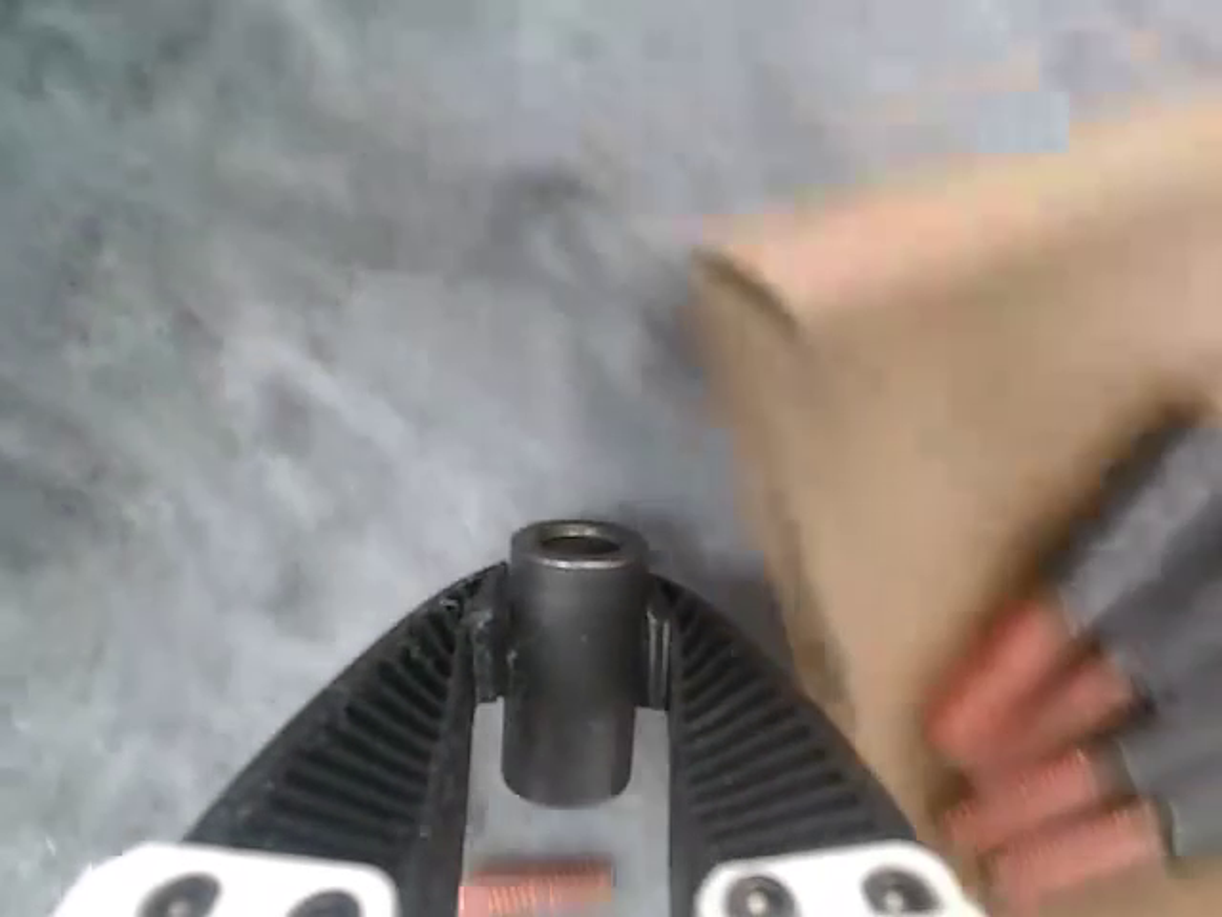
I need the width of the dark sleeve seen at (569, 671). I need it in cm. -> 1.8 centimetres
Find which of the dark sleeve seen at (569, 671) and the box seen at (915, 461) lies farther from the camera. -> The box
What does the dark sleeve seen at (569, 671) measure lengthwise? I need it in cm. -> 4.0 centimetres
